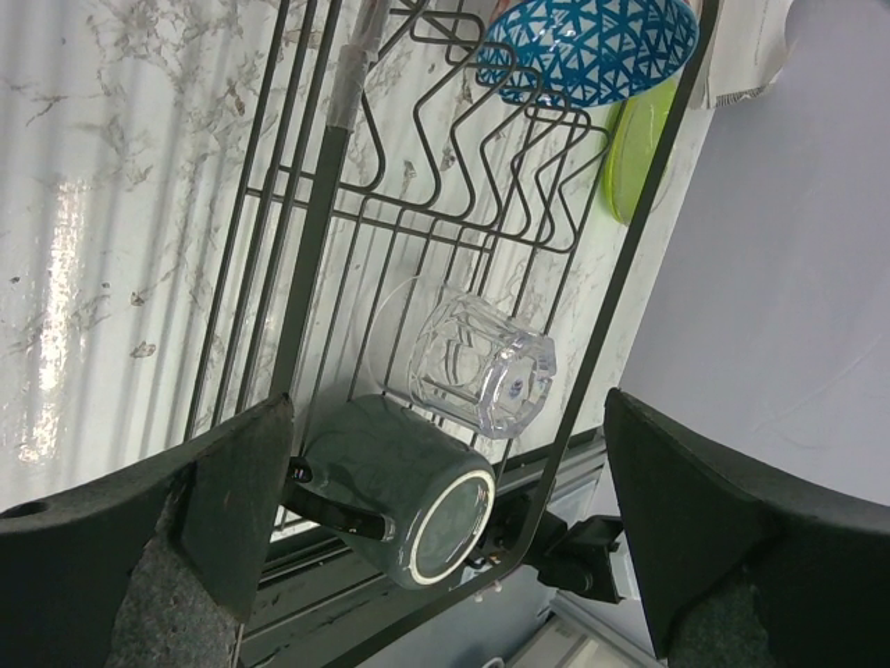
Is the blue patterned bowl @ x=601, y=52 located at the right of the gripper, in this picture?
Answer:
Yes
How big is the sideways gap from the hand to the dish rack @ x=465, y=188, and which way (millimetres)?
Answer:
11 right
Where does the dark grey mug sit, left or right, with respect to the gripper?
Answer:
left
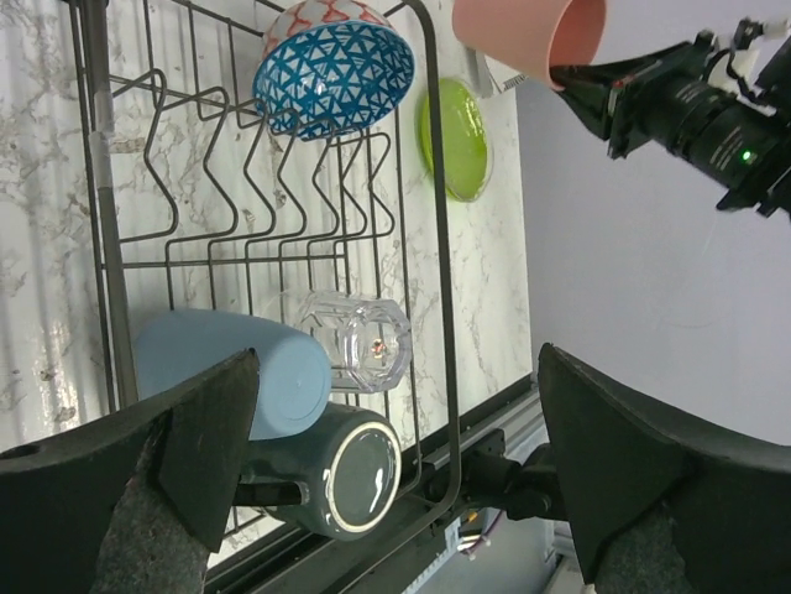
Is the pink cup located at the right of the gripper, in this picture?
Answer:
Yes
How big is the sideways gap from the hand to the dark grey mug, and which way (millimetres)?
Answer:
37 left
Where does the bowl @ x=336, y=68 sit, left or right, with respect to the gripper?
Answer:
left
